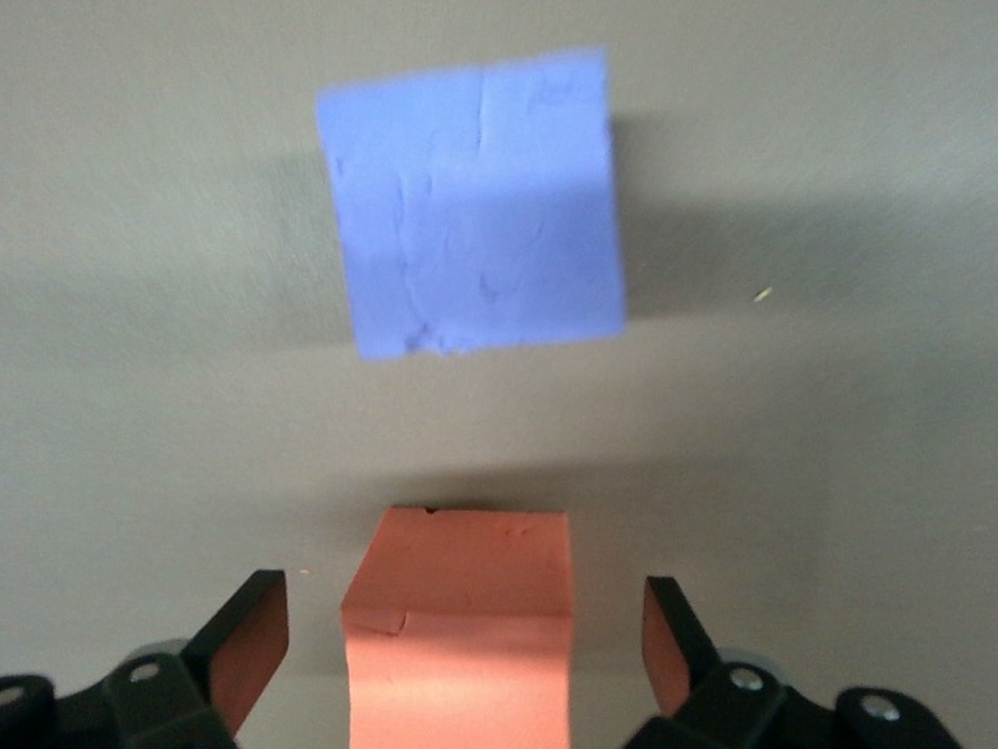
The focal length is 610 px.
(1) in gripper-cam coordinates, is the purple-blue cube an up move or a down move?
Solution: up
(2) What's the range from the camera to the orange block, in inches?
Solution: 6.2
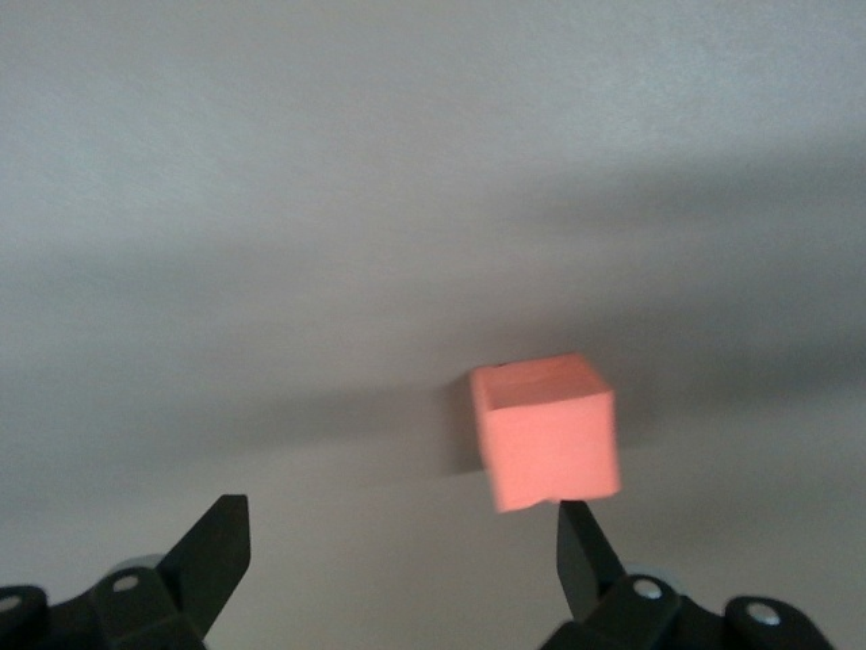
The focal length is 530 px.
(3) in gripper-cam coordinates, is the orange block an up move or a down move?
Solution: up
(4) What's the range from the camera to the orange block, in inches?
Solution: 9.9
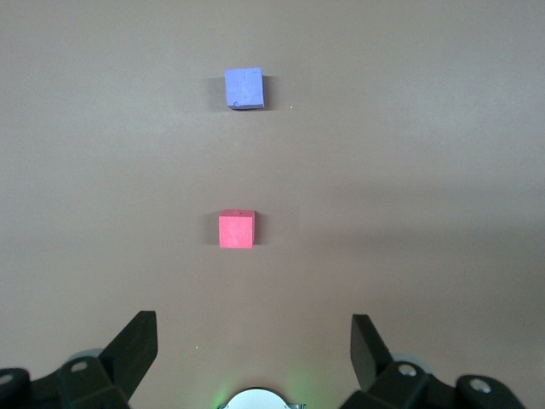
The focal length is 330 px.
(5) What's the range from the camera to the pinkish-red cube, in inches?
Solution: 23.3
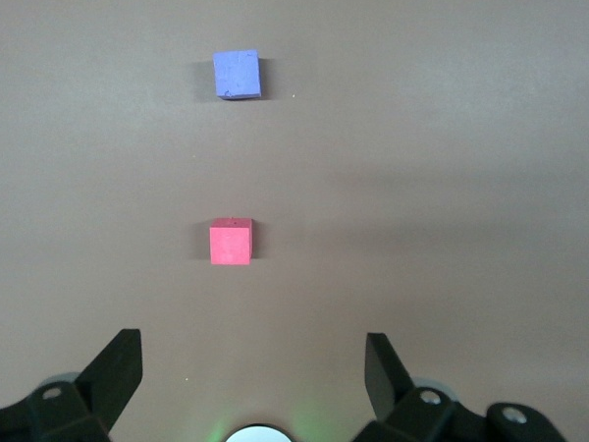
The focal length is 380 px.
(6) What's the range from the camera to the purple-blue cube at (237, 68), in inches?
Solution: 20.7
